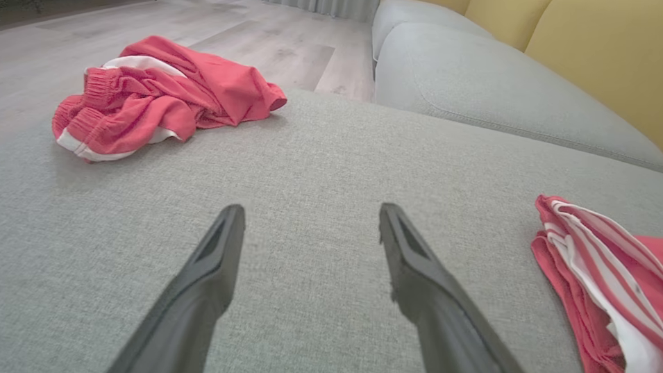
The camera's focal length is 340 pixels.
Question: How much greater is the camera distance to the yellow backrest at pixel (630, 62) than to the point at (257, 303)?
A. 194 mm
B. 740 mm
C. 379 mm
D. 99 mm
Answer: B

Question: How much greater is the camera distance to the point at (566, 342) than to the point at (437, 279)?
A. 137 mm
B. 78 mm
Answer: A

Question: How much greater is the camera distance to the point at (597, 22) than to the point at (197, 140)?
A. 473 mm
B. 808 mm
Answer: B

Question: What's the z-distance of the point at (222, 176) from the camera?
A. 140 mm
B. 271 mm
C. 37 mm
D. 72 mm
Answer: B

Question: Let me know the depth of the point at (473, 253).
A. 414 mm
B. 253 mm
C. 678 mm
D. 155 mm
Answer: B

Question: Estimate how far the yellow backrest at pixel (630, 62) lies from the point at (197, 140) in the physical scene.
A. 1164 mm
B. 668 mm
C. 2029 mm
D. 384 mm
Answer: A

